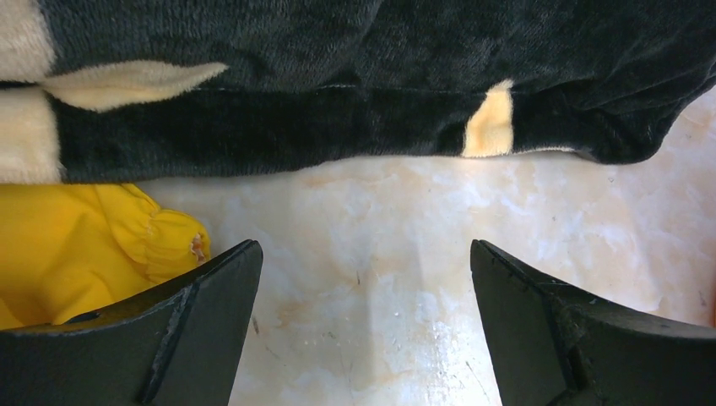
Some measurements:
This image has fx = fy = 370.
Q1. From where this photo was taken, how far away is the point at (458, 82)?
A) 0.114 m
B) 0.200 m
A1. B

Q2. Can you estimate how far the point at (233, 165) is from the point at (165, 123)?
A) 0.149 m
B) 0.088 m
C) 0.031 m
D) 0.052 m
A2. C

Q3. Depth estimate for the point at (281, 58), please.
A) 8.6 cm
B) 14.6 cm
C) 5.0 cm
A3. B

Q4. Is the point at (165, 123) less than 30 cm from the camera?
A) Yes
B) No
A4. A

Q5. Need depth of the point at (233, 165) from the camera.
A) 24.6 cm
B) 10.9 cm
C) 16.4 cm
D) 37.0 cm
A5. C

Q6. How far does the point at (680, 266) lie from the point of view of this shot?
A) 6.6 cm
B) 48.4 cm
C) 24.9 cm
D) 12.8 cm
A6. C

